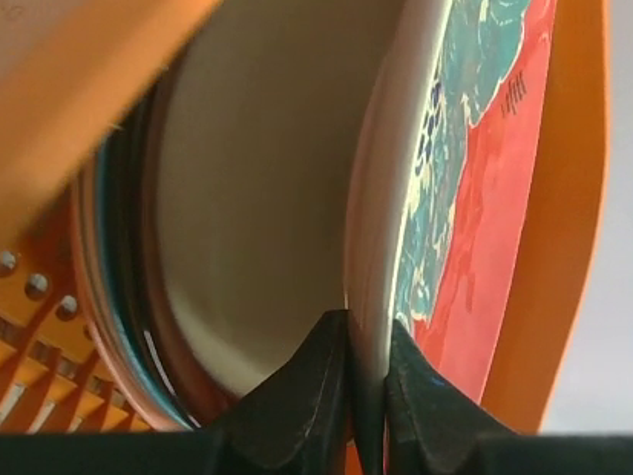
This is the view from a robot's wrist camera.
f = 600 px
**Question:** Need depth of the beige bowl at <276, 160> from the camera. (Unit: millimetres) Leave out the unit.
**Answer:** 191

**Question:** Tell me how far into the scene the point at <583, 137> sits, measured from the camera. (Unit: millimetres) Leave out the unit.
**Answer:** 289

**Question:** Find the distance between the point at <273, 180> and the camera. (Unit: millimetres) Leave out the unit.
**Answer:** 193

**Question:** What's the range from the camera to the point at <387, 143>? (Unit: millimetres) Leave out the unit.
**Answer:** 117

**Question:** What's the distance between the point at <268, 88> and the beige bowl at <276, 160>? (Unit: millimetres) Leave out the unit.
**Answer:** 22

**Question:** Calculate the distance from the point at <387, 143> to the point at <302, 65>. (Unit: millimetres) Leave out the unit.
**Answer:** 82

